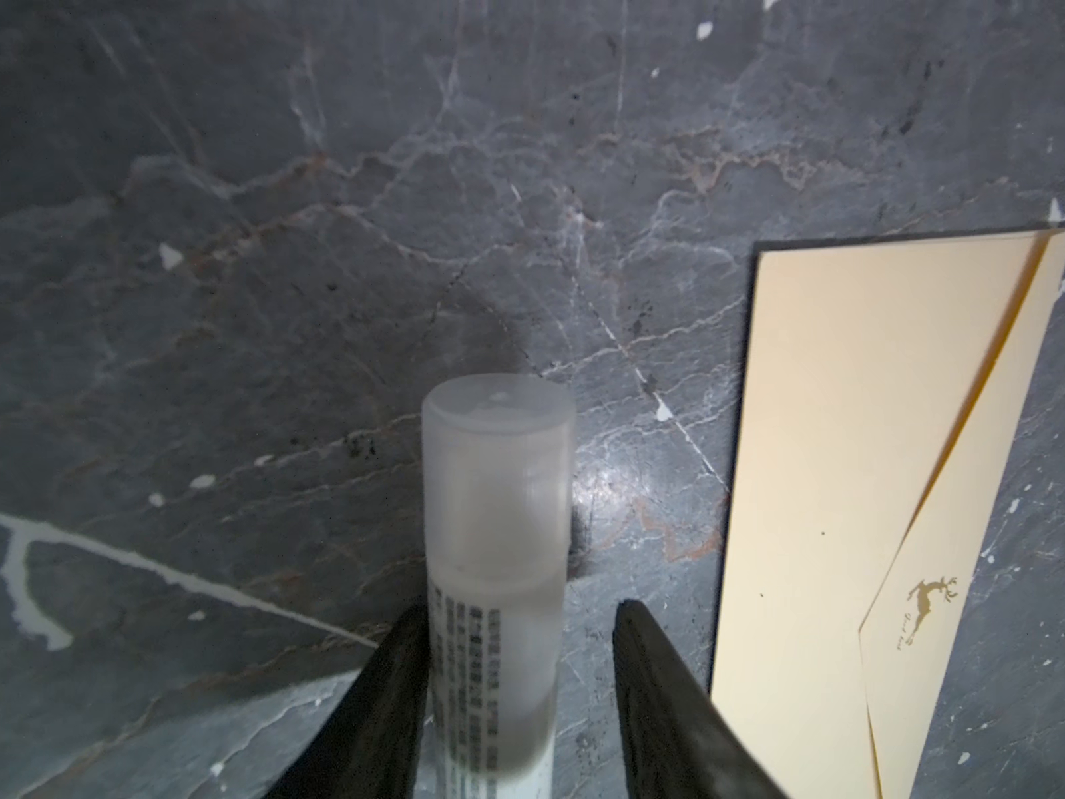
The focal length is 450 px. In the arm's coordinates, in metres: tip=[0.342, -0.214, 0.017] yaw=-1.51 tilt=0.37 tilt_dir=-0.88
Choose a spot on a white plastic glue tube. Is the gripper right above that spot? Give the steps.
White plastic glue tube: at (498, 714)
Going straight down, the gripper lands at: (518, 636)
Offset right in the image ≈ -0.009 m
Offset up in the image ≈ 0.001 m
Image right, in the arm's axes = (cos(yaw), sin(yaw)) = (cos(-1.51), sin(-1.51)) = (0.061, -0.998)
Image up, in the arm's axes = (-sin(yaw), cos(yaw)) = (0.998, 0.061)
Move = offset right × image right + offset up × image up = -0.009 × (0.061, -0.998) + 0.001 × (0.998, 0.061) = (0.000, 0.009) m
Goal = tip + move = (0.342, -0.214) + (0.000, 0.009) = (0.342, -0.205) m
Length of the move = √(0.000² + 0.009²) = 0.009 m
Lined up (within 0.02 m)? 0.009 < 0.02, so yes
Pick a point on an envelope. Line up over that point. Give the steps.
Envelope: at (892, 334)
Going straight down, the gripper lands at: (518, 636)
Offset right in the image ≈ 0.103 m
Offset up in the image ≈ 0.055 m
Image right, in the arm's axes = (cos(yaw), sin(yaw)) = (cos(-1.51), sin(-1.51)) = (0.061, -0.998)
Image up, in the arm's axes = (-sin(yaw), cos(yaw)) = (0.998, 0.061)
Move = offset right × image right + offset up × image up = 0.103 × (0.061, -0.998) + 0.055 × (0.998, 0.061) = (0.061, -0.099) m
Goal = tip + move = (0.342, -0.214) + (0.061, -0.099) = (0.403, -0.313) m
Length of the move = √(0.061² + (-0.099)²) = 0.116 m
Lined up before moving (within 0.02 m)? 0.116 ≥ 0.02, so no
